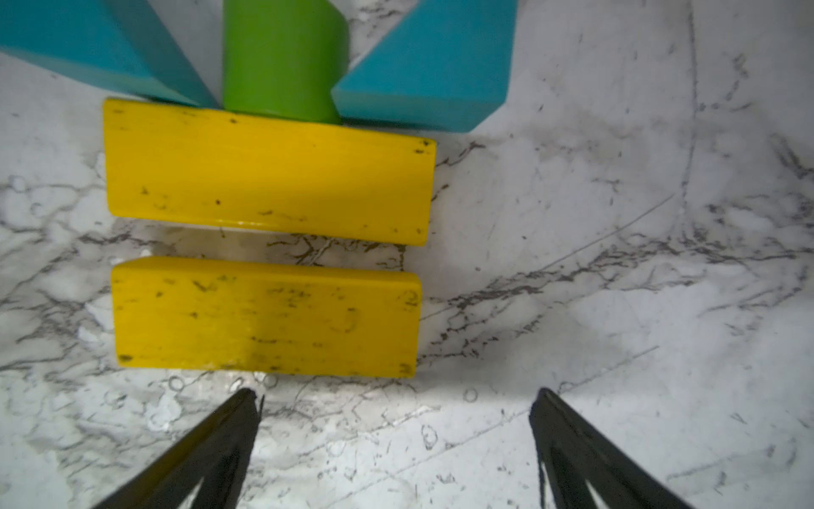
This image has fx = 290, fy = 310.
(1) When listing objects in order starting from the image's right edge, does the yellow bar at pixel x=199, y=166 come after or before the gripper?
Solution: after
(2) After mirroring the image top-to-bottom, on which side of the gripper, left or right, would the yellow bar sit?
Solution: left
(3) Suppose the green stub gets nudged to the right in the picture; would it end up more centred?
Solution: yes
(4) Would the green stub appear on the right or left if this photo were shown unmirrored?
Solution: left
